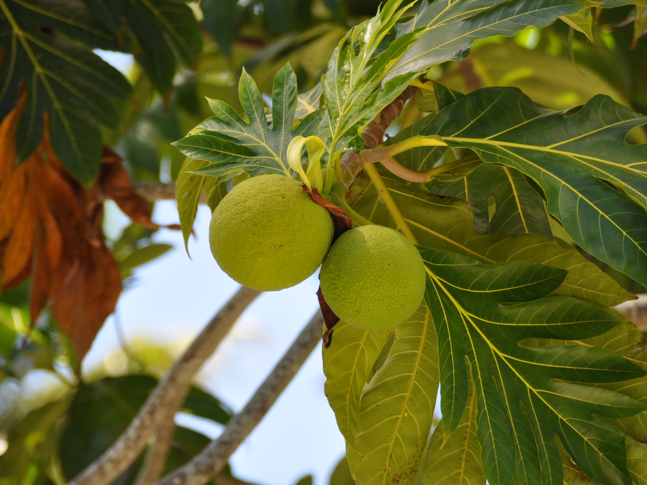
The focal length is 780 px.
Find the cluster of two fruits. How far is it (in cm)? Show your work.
Location: (302, 242)
Edges: (215, 210), (422, 297)
Span in pixels = √((422 - 215)² + (297 - 210)²) = 225 px
Physical span ≈ 22.4 cm
Depth = focal length × physical span / span in pixels = 780 × 22.4 / 225 = 77.7 cm
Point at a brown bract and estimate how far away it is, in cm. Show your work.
Location: (338, 229)
Edges: (329, 347), (330, 202)
Span in pixels = √((330 - 329)² + (347 - 202)²) = 145 px
Physical span ≈ 15.4 cm
Depth = focal length × physical span / span in pixels = 780 × 15.4 / 145 = 82.8 cm
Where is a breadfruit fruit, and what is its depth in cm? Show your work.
Location: (270, 233)
Edges: (209, 231), (331, 234)
Span in pixels = √((331 - 209)² + (234 - 231)²) = 122 px
Physical span ≈ 12.1 cm
Depth = focal length × physical span / span in pixels = 780 × 12.1 / 122 = 77.4 cm
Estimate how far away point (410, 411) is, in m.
0.968
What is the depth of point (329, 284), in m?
0.796
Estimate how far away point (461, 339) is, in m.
0.890
